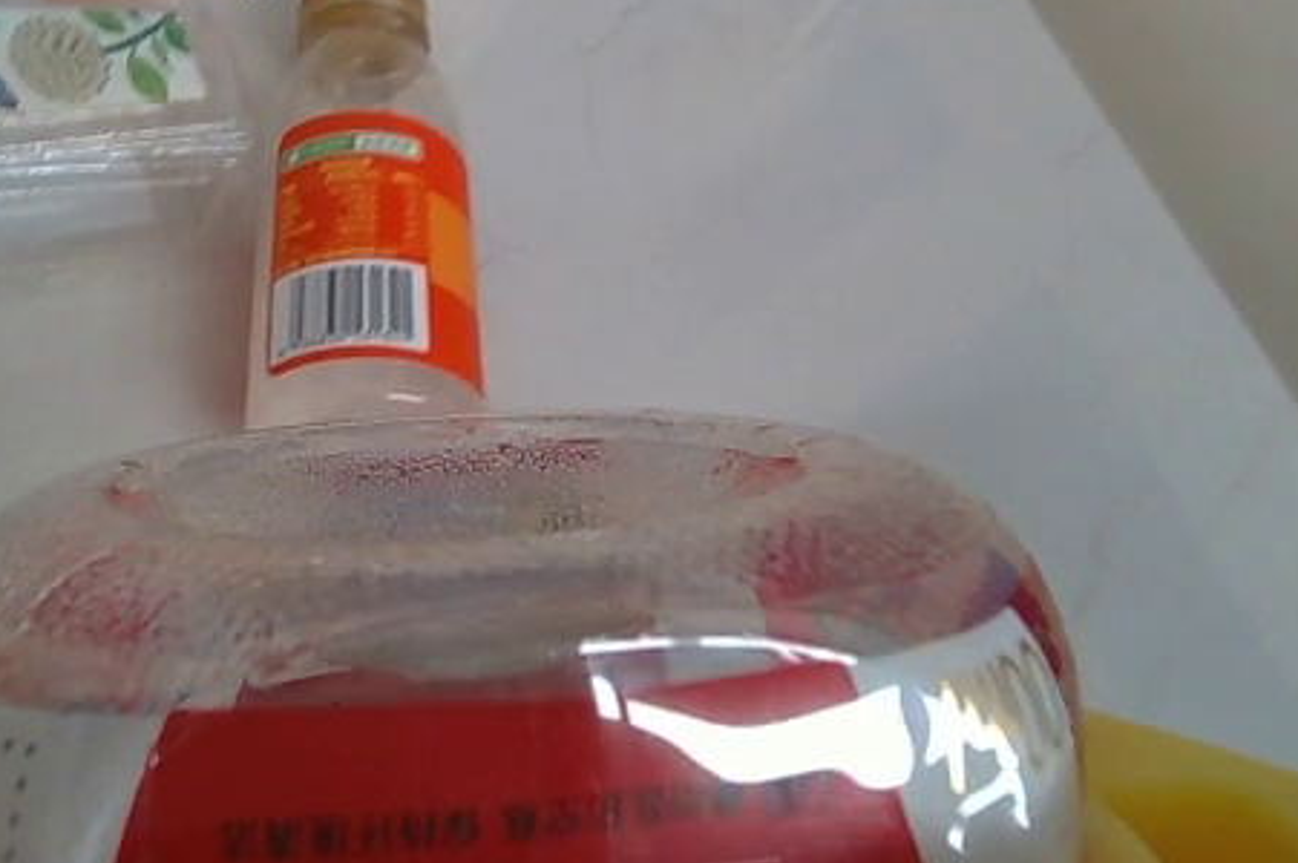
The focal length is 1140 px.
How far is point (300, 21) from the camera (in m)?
0.341
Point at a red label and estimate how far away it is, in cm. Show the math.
Position in the image: (369, 225)
Endpoints: (275, 246), (471, 253)
Size in the image = sqrt((471 - 275)^2 + (253 - 246)^2) = 196 px
Physical size ≈ 4.8 cm
Distance from the camera = focal length * physical size / size in the image = 1140 * 4.8 / 196 = 27.9 cm
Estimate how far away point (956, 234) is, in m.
0.481
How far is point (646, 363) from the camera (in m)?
0.369
